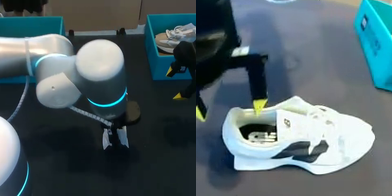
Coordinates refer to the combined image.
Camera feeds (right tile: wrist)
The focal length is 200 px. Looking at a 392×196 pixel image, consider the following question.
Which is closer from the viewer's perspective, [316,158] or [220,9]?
[220,9]

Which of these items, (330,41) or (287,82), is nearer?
(287,82)

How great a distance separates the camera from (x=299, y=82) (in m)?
0.509

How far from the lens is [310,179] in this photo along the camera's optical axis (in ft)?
1.156

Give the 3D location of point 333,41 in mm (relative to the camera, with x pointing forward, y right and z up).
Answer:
(658, 134, 200)

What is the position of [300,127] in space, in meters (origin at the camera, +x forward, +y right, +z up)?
(0.321, 0.011, -0.047)

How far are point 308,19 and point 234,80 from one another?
1.356 feet

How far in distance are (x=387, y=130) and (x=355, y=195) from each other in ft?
0.635

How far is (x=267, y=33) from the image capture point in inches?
25.22

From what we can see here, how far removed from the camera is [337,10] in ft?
2.757

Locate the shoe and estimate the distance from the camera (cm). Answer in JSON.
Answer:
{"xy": [306, 137], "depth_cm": 31.6}

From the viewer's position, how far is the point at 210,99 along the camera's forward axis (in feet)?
1.464

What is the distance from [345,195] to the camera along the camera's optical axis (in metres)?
0.339

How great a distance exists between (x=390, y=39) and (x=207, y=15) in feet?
1.487

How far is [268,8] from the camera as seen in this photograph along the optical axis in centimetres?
77.6

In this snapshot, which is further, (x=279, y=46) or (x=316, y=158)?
(x=279, y=46)

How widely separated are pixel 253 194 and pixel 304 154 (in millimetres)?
118

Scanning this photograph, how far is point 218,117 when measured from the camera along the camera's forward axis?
0.418 meters
